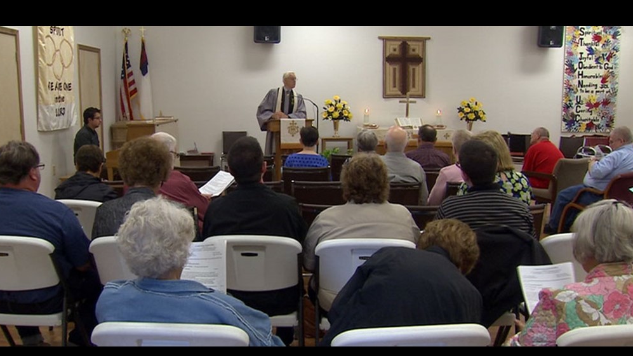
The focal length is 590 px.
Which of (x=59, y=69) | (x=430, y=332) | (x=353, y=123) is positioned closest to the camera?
(x=430, y=332)

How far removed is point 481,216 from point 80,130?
551 cm

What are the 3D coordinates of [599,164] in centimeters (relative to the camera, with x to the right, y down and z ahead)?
(260, -13, 547)

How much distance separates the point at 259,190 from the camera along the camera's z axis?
2806 mm

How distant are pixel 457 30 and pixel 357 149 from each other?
595cm

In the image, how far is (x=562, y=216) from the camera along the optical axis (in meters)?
5.60

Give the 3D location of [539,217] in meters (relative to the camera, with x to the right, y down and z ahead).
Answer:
(1.20, 0.21, 3.20)

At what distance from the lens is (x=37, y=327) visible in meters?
3.07

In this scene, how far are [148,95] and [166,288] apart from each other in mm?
8112

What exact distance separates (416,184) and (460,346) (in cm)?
243

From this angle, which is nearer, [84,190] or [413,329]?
[413,329]

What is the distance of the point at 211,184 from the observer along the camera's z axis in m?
3.76

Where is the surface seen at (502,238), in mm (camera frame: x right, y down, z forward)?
(793, 258, 2523)

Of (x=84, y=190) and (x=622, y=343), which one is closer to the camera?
(x=622, y=343)

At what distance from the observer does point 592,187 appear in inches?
218

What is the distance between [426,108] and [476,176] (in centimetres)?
741

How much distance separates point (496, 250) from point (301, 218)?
2.99 feet

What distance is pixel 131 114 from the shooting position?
363 inches

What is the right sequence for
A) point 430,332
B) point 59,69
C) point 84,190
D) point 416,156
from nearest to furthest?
point 430,332
point 84,190
point 416,156
point 59,69

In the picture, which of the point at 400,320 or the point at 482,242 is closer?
the point at 400,320

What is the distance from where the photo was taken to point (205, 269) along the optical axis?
89.2 inches

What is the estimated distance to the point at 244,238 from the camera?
246cm

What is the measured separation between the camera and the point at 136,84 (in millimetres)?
9221
